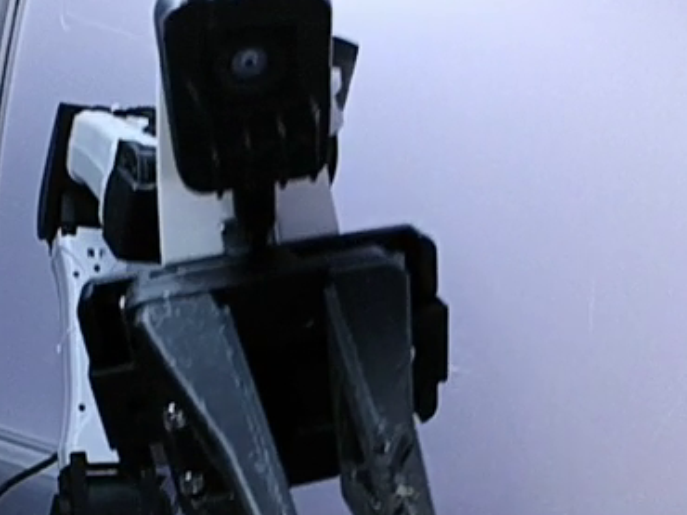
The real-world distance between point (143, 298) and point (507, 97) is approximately 524 mm.
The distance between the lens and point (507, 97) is 597 mm.
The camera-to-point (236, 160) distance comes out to 141 mm.
